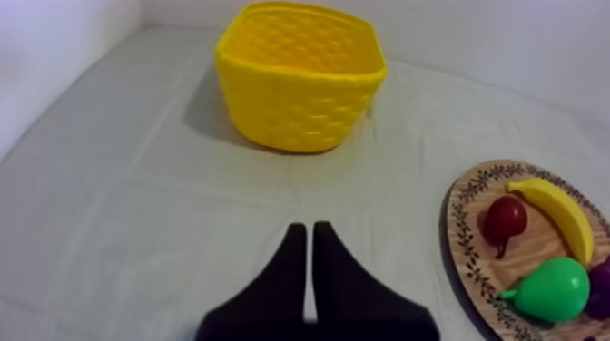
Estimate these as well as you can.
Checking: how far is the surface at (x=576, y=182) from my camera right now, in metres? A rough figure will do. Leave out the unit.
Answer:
0.46
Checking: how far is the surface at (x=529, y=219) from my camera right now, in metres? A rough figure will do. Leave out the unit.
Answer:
0.39
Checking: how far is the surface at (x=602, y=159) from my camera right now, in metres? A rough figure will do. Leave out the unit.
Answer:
0.53
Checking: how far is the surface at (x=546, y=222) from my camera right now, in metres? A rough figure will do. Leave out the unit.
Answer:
0.39
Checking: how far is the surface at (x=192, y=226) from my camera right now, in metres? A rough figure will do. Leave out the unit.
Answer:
0.34
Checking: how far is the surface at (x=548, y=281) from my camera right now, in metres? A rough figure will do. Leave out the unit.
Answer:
0.26
